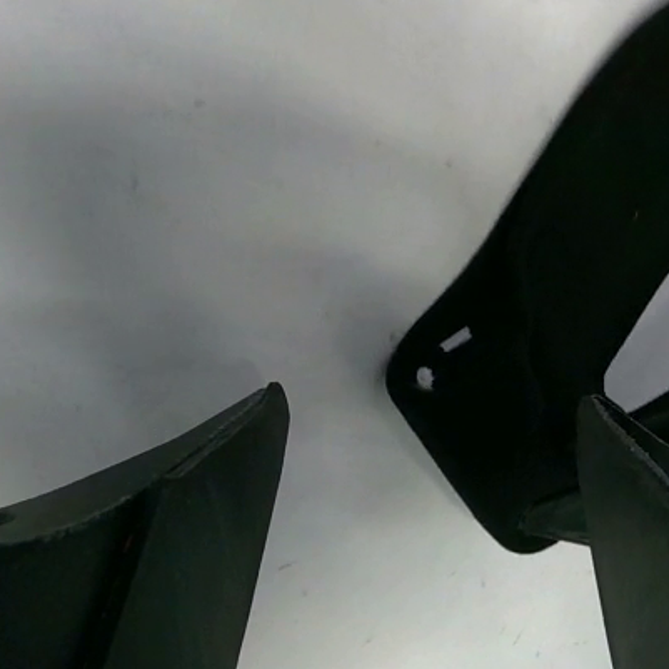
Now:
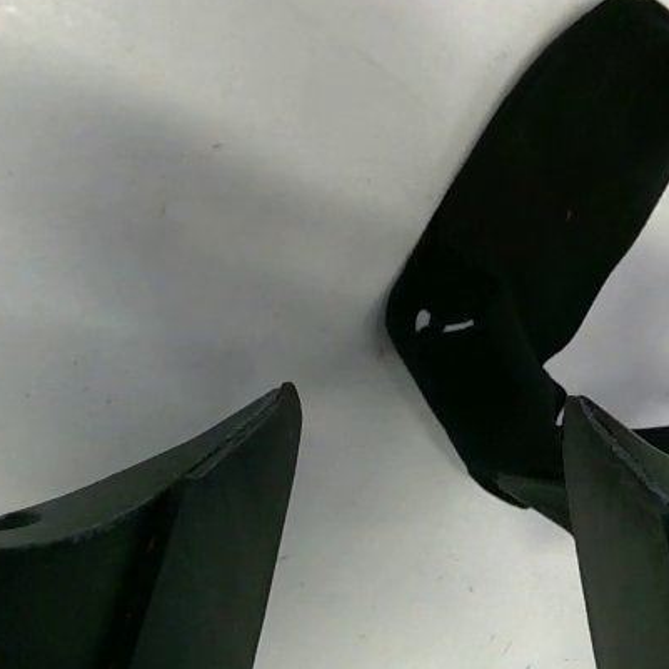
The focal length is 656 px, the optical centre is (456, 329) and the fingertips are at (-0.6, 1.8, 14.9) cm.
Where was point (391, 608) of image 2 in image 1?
[397, 607]
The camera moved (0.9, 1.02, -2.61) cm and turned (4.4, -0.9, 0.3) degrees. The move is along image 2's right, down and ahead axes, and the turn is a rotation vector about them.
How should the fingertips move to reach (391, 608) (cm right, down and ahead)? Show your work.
Same point in image 1: (397, 607)
Lens distortion: small
Without the rotation = (397, 607) rotated by (-4.4, 0.9, -0.3) degrees = (407, 668)
Parallax in y = 668 - 608 = 60 px
Pixels from centre = 668 - 329 = 339 px
Depth = (focal length × move down - pixels from centre × move ahead) / parallax = (656 × 1.02 - 339 × (-2.61)) / 60 = (669.12 - (-884.79)) / 60 = 1553.91 / 60 = 25.9 cm
Right of the camera = (x - centre x) × depth / focal length = (391 - 456) × 25.9 / 656 = -2.6 cm
Down from the camera = (y - centre y) × depth / focal length = (608 - 329) × 25.9 / 656 = 11.0 cm
From the fingertips = (right, down, depth) - fingertips = (-2.6, 11.0, 25.9) - (-0.6, 1.8, 14.9) = (-2.0, 9.2, 11.0) cm
Between the fingers? no
